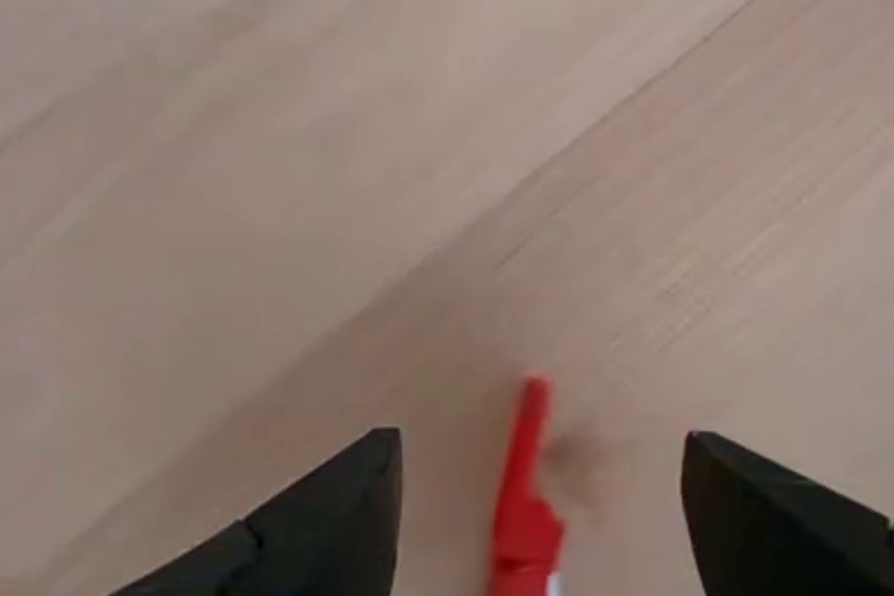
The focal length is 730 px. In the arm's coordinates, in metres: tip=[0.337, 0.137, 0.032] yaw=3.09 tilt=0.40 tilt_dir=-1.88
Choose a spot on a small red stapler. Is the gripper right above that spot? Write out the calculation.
Small red stapler: at (518, 574)
Going straight down, the gripper lands at: (511, 437)
Error right in the picture ≈ 0.000 m
Error up in the picture ≈ -0.026 m
Picture right, in the arm's axes = (cos(yaw), sin(yaw)) = (cos(3.09), sin(3.09)) = (-0.999, 0.052)
Picture up, in the arm's axes = (-sin(yaw), cos(yaw)) = (-0.052, -0.999)
Move = error right × picture right + error up × picture up = 0.000 × (-0.999, 0.052) + (-0.026) × (-0.052, -0.999) = (0.001, 0.026) m
Goal = tip + move = (0.337, 0.137) + (0.001, 0.026) = (0.338, 0.163) m
Distance to move = √(0.001² + 0.026²) = 0.026 m
Lined up (within 0.02 m)? 0.026 ≥ 0.02, so no
